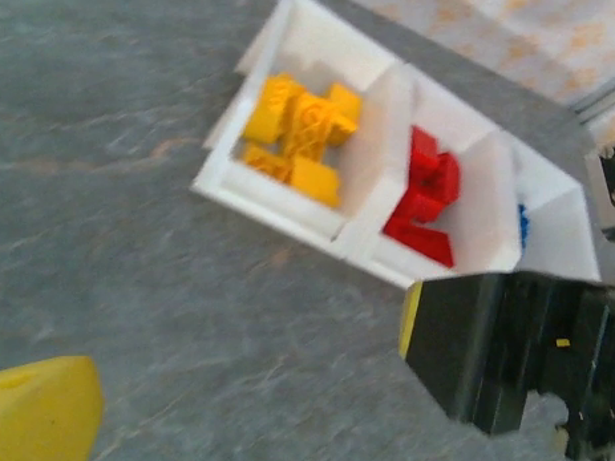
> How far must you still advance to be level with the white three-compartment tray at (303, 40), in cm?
38 cm
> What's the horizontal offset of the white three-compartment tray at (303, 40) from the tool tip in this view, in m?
0.04 m left
